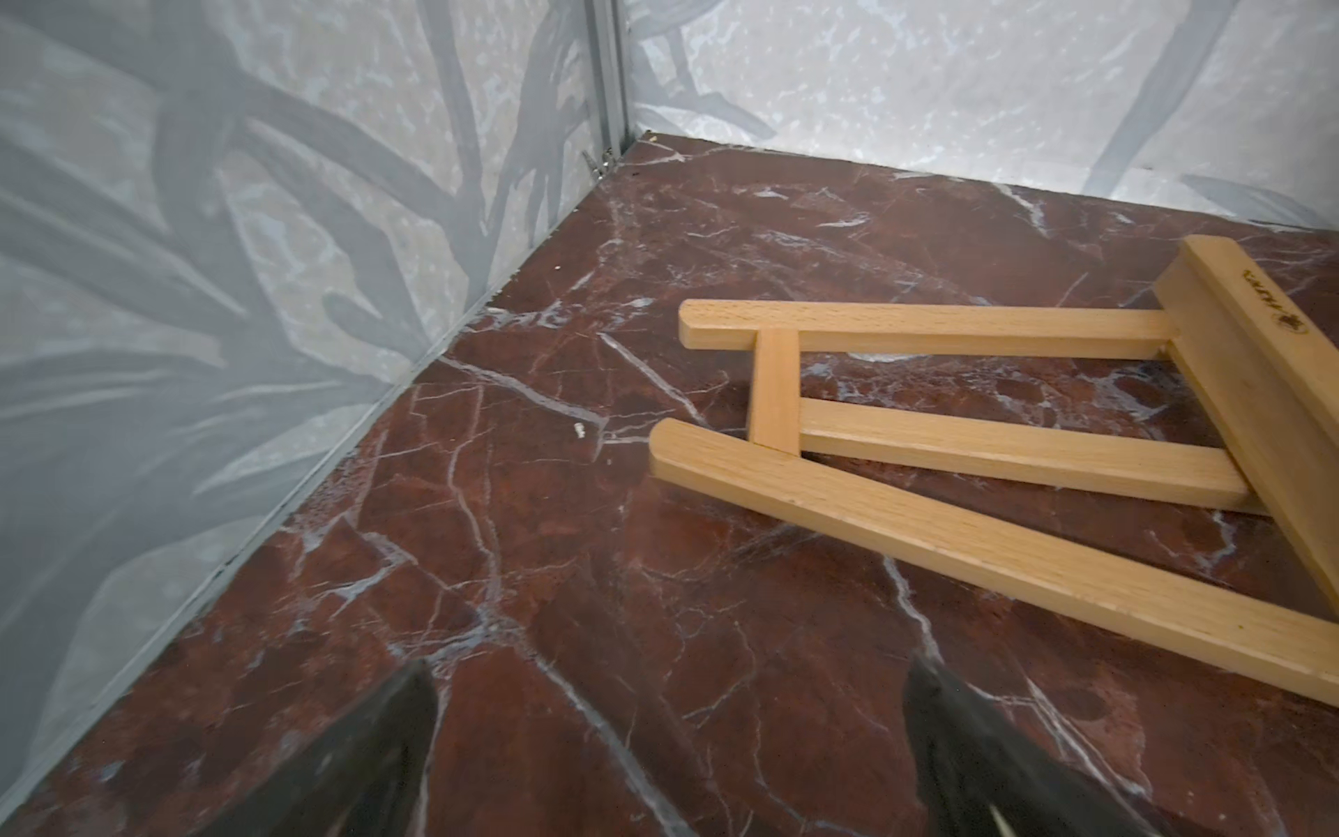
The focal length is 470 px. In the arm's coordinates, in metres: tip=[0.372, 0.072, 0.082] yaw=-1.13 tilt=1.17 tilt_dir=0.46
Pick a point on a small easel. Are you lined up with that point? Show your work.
Small easel: at (1015, 450)
Where the gripper would land if lowered straight down: (677, 737)
Error right in the image ≈ 0.138 m
Error up in the image ≈ 0.088 m
Image right, in the arm's axes = (cos(yaw), sin(yaw)) = (cos(-1.13), sin(-1.13)) = (0.427, -0.904)
Image up, in the arm's axes = (-sin(yaw), cos(yaw)) = (0.904, 0.427)
Move = error right × image right + error up × image up = 0.138 × (0.427, -0.904) + 0.088 × (0.904, 0.427) = (0.138, -0.087) m
Target = tip + move = (0.372, 0.072) + (0.138, -0.087) = (0.510, -0.015) m
Distance to move = √(0.138² + (-0.087)²) = 0.163 m
Lined up (within 0.02 m)? 0.163 ≥ 0.02, so no
